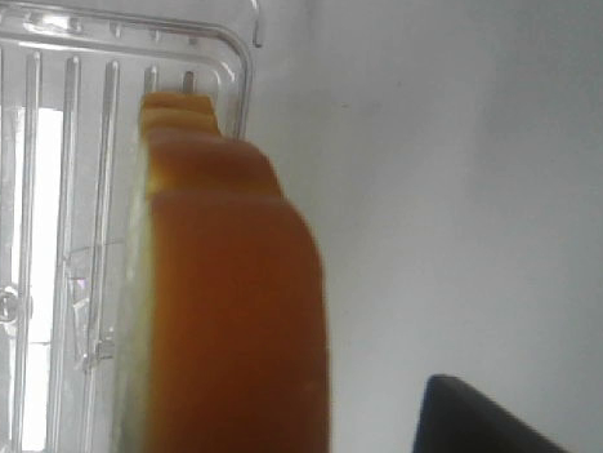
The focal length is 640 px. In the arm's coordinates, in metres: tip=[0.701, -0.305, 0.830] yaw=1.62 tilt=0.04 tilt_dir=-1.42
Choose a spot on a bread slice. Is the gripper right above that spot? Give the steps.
Bread slice: at (227, 355)
Going straight down, the gripper lands at: (213, 261)
Offset right in the picture ≈ 0.002 m
Offset up in the picture ≈ 0.040 m, ignoring height (the point only appears below the landing spot because of the viewpoint)
Picture right, in the arm's axes = (cos(yaw), sin(yaw)) = (cos(1.62), sin(1.62)) = (-0.049, 0.999)
Picture up, in the arm's axes = (-sin(yaw), cos(yaw)) = (-0.999, -0.049)
Move = offset right × picture right + offset up × picture up = 0.002 × (-0.049, 0.999) + 0.040 × (-0.999, -0.049) = (-0.040, 0.000) m
Goal = tip + move = (0.701, -0.305) + (-0.040, 0.000) = (0.661, -0.305) m
Length of the move = √((-0.040)² + 0.000²) = 0.040 m
Lined up (within 0.02 m)? 0.040 ≥ 0.02, so no
